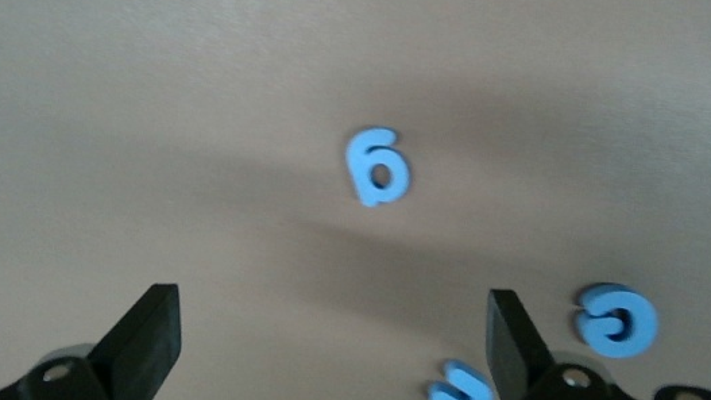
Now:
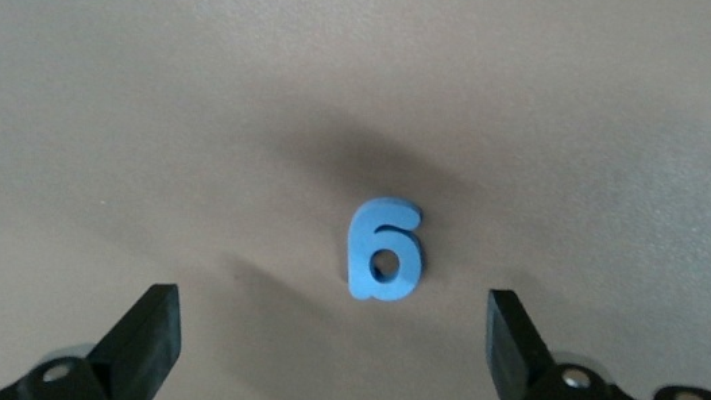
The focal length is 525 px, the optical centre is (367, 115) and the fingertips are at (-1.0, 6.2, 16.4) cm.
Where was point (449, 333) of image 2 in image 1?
[444, 221]
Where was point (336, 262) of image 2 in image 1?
[341, 181]
